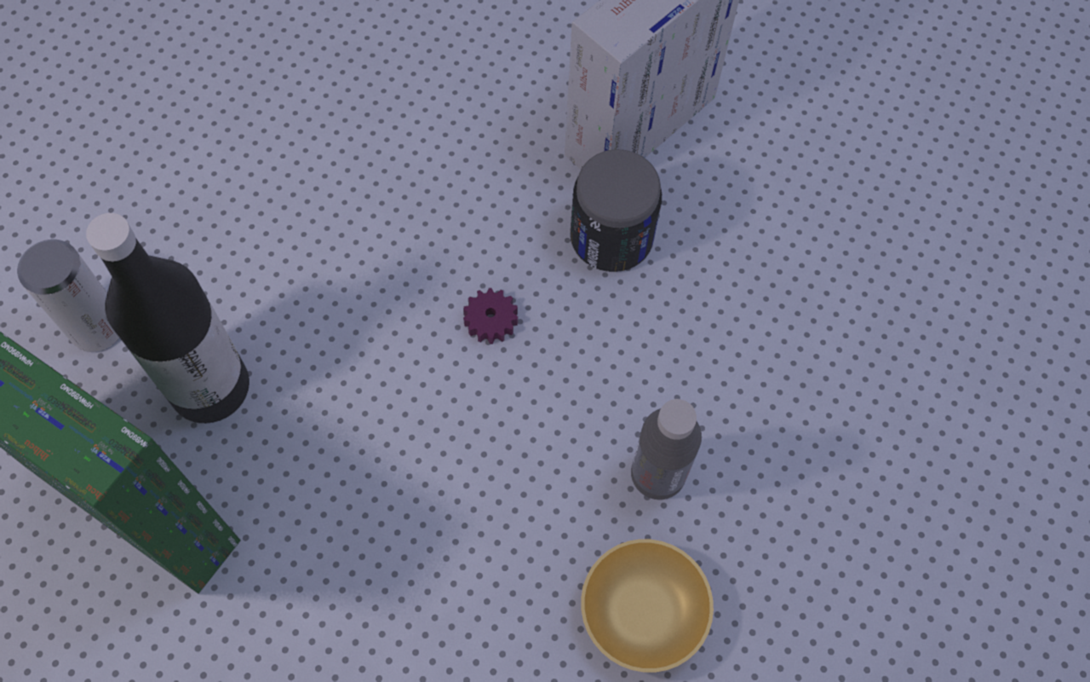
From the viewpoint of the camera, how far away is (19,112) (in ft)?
4.112

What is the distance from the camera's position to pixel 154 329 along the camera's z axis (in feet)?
3.092

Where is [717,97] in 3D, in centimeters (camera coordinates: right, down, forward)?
(18.1, -25.6, 127.5)

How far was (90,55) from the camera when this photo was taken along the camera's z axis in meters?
1.283

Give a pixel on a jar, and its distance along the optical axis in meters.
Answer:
[615, 210], 1.101 meters

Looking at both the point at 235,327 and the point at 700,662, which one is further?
the point at 235,327

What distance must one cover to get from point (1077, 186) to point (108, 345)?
975mm

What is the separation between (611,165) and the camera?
44.11 inches

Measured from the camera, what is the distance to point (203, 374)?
3.384 ft

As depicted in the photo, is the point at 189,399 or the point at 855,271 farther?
the point at 855,271

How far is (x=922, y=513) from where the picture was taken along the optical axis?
1099 mm

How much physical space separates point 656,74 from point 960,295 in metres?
0.372

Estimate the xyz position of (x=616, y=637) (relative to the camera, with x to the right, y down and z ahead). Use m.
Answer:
(0.061, 0.255, 1.045)

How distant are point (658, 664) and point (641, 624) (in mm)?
42

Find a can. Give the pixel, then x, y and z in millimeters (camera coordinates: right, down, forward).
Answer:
[67, 293], at (-410, -41, 1040)

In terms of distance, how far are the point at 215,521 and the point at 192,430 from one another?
0.145 meters

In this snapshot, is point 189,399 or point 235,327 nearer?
point 189,399

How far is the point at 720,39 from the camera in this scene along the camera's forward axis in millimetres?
1166

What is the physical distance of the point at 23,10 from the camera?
51.37 inches
